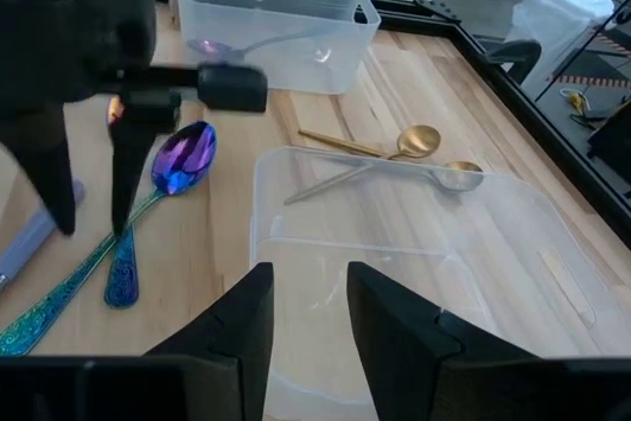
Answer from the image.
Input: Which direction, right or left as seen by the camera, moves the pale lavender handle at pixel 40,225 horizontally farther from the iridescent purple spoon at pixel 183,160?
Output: Left
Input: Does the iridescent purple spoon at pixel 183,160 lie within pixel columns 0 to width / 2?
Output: Yes
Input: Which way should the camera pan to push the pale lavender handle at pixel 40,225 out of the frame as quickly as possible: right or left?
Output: Right
